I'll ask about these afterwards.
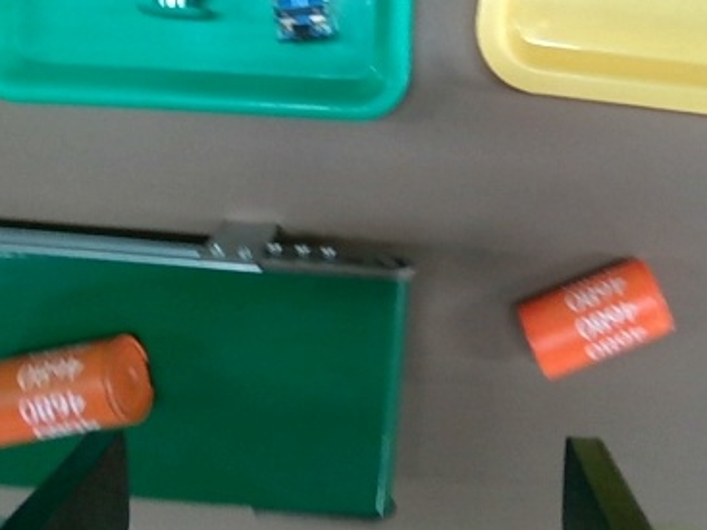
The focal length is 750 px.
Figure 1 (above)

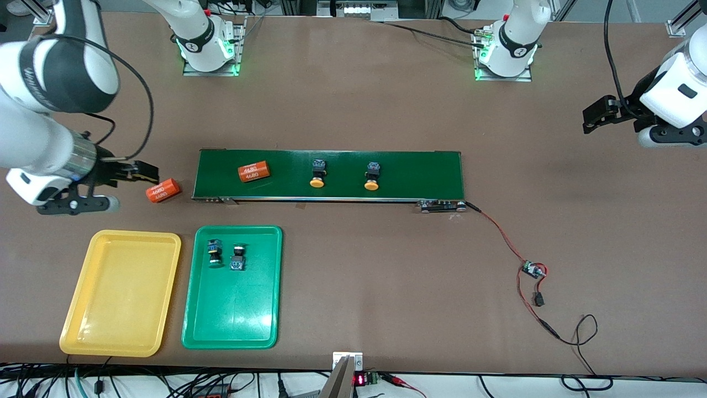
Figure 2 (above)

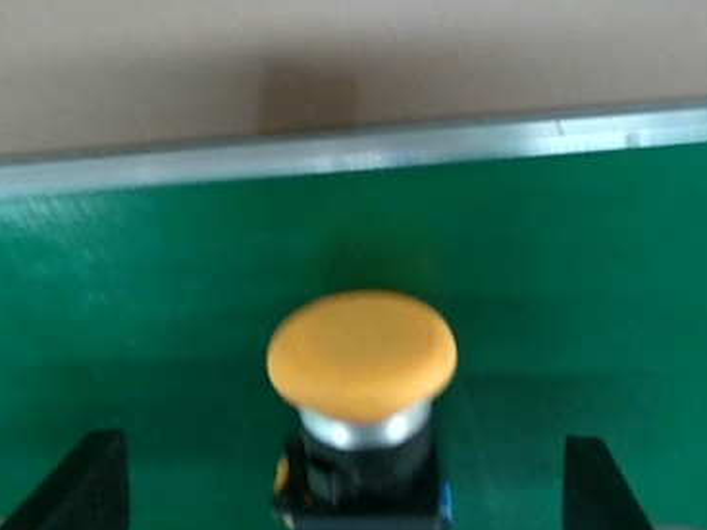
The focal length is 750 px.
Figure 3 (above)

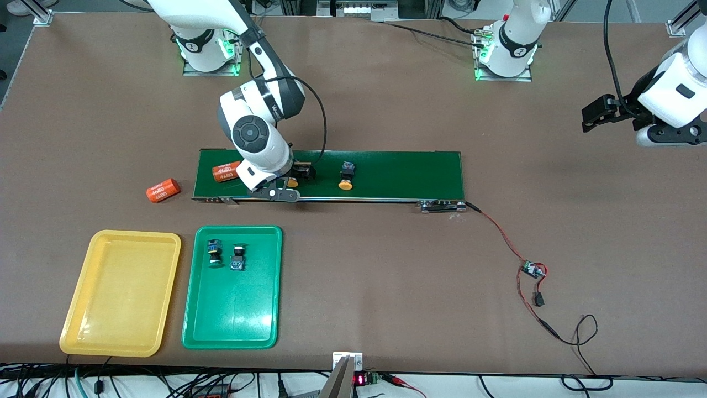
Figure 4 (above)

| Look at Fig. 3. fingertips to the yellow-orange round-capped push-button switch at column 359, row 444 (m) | 0.011 |
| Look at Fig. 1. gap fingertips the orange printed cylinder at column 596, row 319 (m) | 0.297 |
